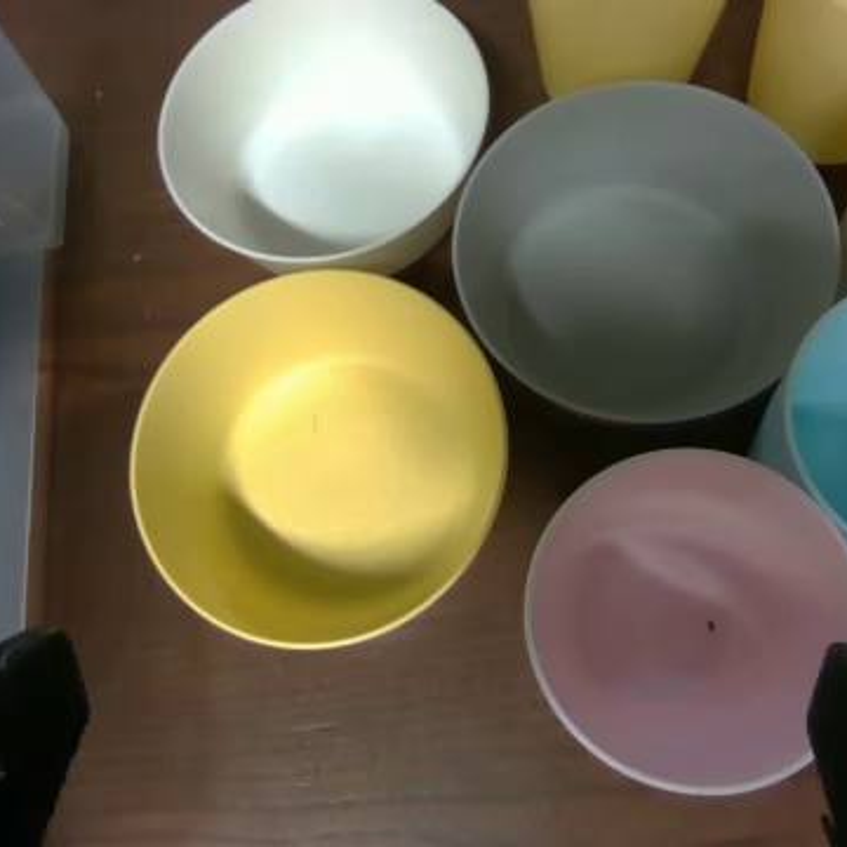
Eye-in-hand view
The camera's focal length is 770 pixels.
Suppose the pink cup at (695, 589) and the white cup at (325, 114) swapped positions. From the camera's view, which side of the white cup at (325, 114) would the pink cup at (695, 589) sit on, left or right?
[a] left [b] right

a

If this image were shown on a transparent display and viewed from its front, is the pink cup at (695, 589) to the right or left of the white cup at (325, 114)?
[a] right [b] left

a

